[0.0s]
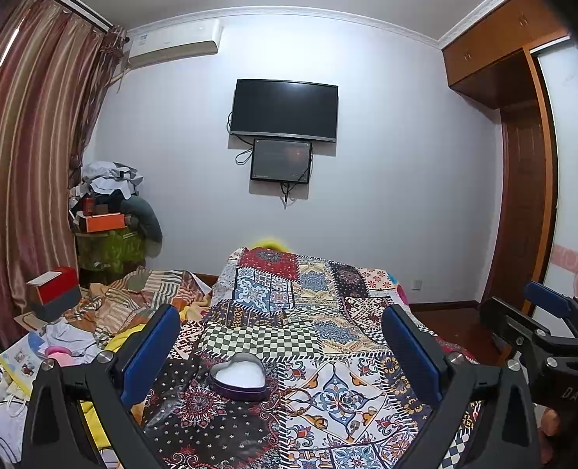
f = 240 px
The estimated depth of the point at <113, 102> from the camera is 4.8 feet.
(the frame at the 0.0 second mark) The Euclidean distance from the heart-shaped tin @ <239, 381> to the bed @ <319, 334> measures 0.8 feet.
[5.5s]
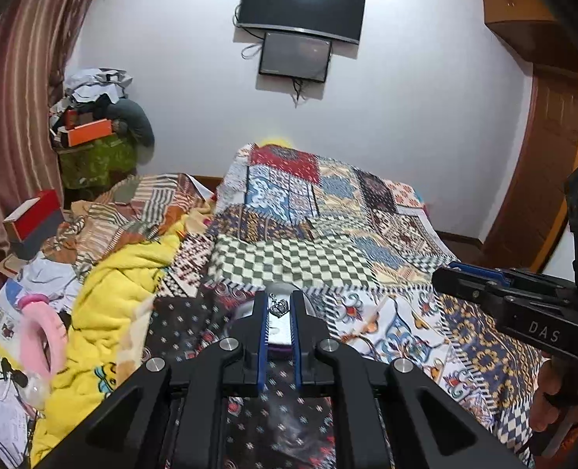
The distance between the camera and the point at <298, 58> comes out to 3.6 feet.
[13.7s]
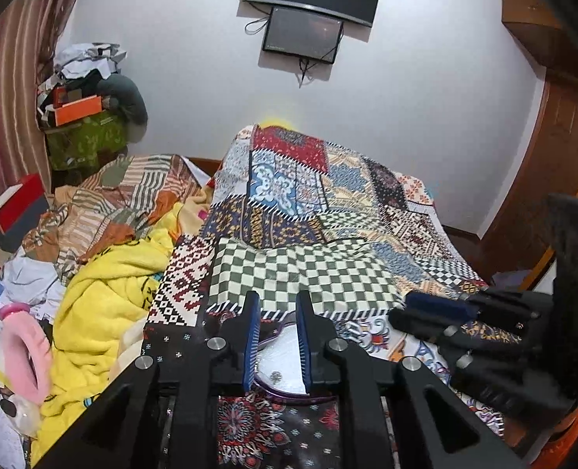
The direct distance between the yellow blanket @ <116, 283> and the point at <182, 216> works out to 0.8 feet.
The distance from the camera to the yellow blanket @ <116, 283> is 0.9 feet.
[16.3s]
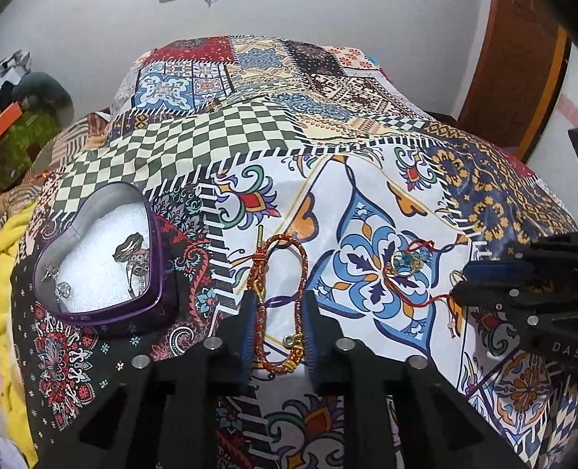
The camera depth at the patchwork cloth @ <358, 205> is 0.5 feet.
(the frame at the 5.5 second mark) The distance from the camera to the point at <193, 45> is 3.5 feet.
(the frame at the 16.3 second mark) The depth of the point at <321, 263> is 0.5 feet.
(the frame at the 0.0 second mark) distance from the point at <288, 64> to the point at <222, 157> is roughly 2.9 feet
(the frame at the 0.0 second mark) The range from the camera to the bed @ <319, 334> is 1.7 feet.
